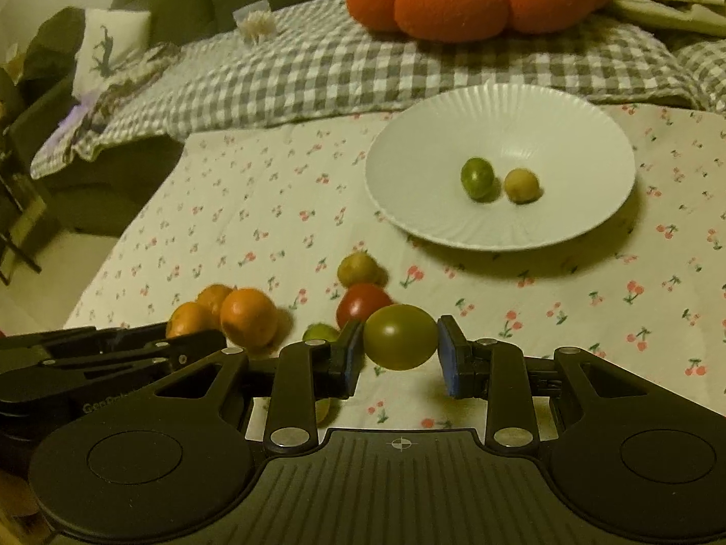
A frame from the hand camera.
How much is the width of the green fruit at <477, 172>? Use cm. A rough figure will do.
=> 3 centimetres
How much distance separates the camera from the green fruit at <477, 172>? Use cm. A rough figure will do.
=> 29 centimetres
how far away is the small yellow fruit at <522, 186> from the camera in this shot
Use cm. A rough figure will do.
=> 27 centimetres
Nearer to camera: the white plate, or the red tomato?
=> the red tomato
